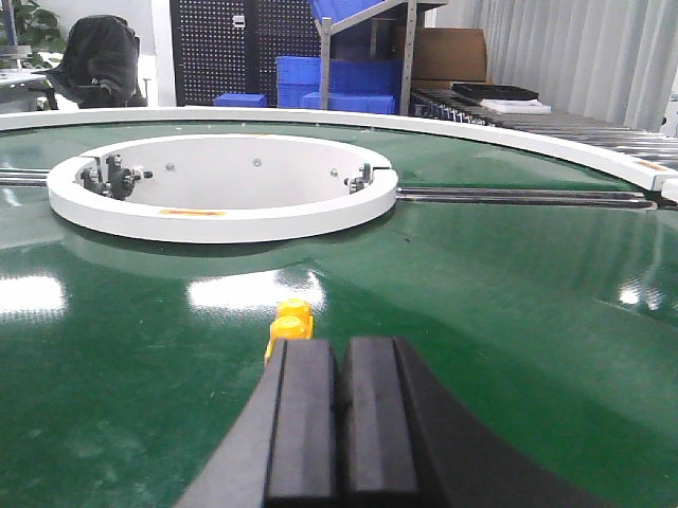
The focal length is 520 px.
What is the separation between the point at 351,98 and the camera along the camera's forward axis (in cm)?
263.2

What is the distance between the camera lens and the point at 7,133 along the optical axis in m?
1.350

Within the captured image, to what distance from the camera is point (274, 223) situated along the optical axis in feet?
2.200

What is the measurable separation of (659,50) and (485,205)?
1.793 metres

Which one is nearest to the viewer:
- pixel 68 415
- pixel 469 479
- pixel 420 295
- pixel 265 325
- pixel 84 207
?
pixel 469 479

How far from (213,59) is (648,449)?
4672 millimetres

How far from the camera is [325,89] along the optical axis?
8.332ft

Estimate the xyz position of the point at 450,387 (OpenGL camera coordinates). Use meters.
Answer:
(0.088, -0.118, -0.412)

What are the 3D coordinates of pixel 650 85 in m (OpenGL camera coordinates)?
(1.308, 0.643, -2.205)

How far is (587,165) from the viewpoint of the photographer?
1.214 m

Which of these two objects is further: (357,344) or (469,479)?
(357,344)

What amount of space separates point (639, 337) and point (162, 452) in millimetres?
428

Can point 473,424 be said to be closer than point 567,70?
Yes

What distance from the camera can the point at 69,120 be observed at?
1498 millimetres

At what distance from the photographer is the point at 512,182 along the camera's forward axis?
3.487ft

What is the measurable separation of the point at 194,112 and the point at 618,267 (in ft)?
4.564

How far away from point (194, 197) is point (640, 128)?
78.26 inches

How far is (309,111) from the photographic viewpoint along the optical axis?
175.3 cm

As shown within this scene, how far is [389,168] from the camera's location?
978 millimetres

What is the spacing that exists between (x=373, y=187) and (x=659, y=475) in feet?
1.873

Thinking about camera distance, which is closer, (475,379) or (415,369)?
(415,369)

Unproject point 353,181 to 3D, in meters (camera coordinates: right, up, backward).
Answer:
(0.030, 0.114, -1.045)

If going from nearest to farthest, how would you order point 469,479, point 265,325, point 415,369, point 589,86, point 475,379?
1. point 469,479
2. point 415,369
3. point 475,379
4. point 265,325
5. point 589,86
